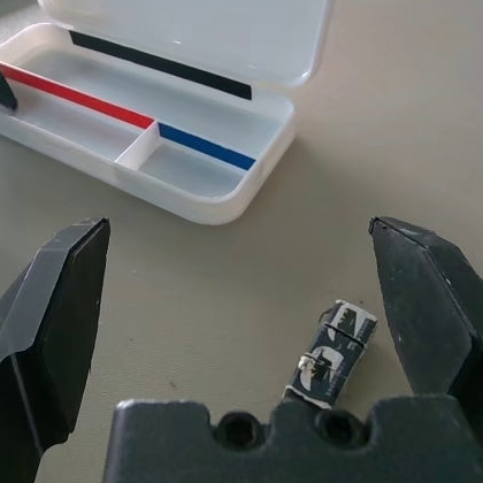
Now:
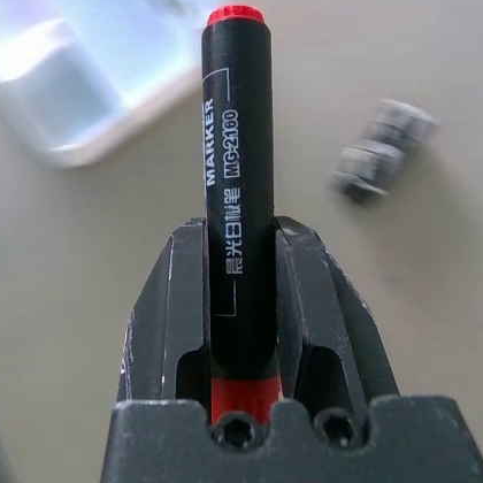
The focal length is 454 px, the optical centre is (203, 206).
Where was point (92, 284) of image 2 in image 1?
out of view
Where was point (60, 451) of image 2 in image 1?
out of view
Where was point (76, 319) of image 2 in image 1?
out of view
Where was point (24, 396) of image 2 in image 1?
out of view
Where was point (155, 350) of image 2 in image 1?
on the gripper
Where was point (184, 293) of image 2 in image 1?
on the gripper
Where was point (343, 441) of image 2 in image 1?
on the gripper
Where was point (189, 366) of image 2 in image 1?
on the gripper
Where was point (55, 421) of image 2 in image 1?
out of view
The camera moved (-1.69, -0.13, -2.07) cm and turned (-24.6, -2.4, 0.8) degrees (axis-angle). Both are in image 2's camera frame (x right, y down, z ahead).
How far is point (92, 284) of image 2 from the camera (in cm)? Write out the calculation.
Same point in image 1: out of view, so can't triangulate
Depth ≈ 17.9 cm
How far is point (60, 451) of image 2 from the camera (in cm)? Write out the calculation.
Same point in image 1: out of view, so can't triangulate
Depth ≈ 16.4 cm
